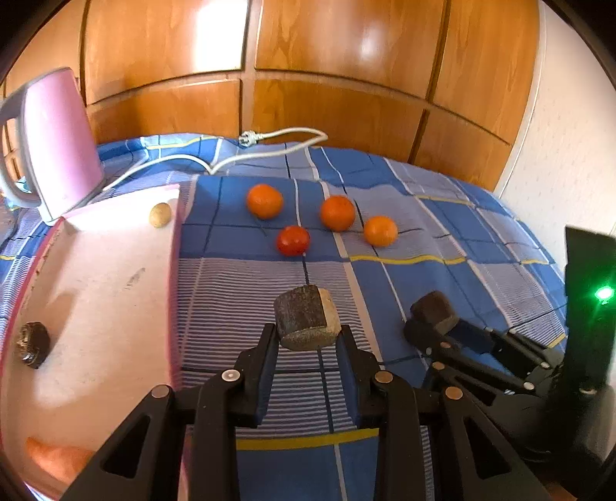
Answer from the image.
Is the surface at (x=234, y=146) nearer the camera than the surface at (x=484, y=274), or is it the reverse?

surface at (x=484, y=274)

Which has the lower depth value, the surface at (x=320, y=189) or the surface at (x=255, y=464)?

surface at (x=255, y=464)

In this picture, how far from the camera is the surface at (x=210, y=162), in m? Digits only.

0.350

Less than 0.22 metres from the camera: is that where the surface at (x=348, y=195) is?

nope

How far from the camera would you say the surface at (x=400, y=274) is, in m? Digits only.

0.222

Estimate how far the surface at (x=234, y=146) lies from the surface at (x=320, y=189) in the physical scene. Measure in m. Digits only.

0.212

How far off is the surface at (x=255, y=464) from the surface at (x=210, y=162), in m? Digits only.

0.407

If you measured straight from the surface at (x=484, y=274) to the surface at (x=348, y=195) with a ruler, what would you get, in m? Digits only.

0.217

